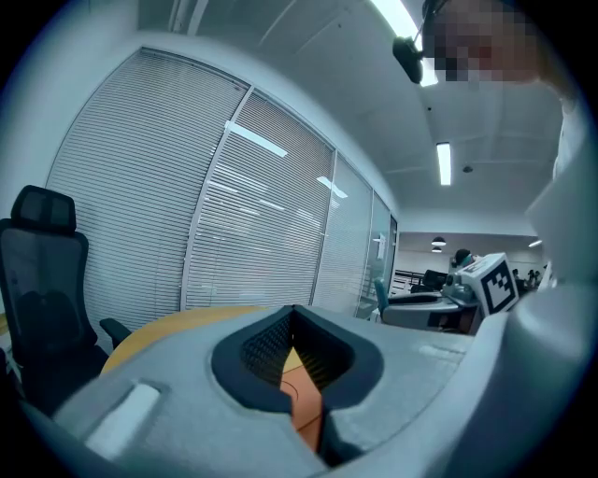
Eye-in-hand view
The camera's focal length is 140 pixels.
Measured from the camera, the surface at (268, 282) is 101.5 centimeters away.
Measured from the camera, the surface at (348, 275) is 171.6 centimeters away.
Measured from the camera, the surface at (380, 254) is 247.3 centimeters away.
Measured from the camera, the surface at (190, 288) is 67.5 centimeters away.
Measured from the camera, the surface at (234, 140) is 79.8 centimeters away.
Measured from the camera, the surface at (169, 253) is 61.1 centimeters away.
